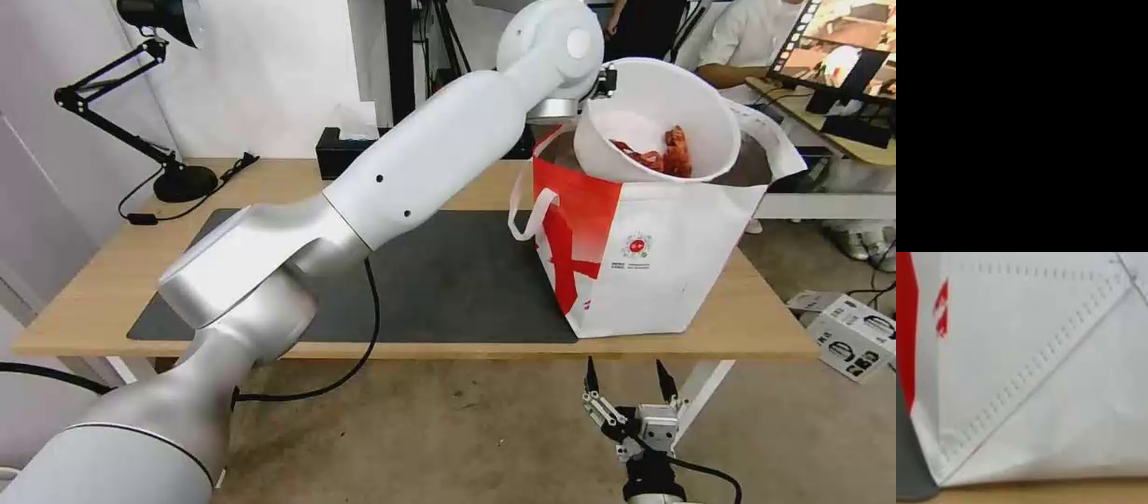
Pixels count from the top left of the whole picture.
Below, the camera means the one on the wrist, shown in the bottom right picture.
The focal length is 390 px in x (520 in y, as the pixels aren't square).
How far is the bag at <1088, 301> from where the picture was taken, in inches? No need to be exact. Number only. 9
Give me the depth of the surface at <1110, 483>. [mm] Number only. 241
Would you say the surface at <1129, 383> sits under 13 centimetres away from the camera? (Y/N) N
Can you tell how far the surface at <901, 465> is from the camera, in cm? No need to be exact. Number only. 24
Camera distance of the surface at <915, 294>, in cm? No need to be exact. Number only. 22
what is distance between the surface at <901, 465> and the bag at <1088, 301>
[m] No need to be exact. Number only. 0.13
